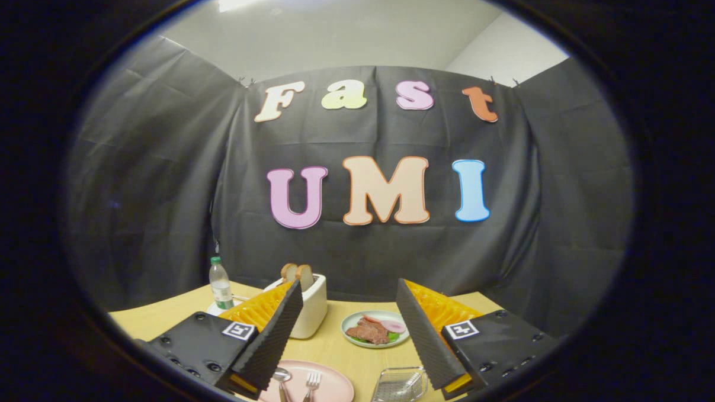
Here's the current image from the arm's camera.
**Question:** How far is the spot at pixel (334, 78) from where the picture was taken? Reply in plain English.
**Answer:** 0.873 m, roughly.

**Question:** how far away is the spot at pixel (420, 175) from the camera in this shot
Reply in plain English.
**Answer:** I'd say 0.740 m.

**Question:** Say which is more distant from the camera: the spot at pixel (275, 71) or the spot at pixel (338, 163). Reply in plain English.
**Answer:** It's the spot at pixel (275, 71).

**Question:** Can you estimate how far the spot at pixel (372, 226) is from the spot at pixel (473, 267)? Reply in plain English.
**Answer:** About 0.469 m apart.

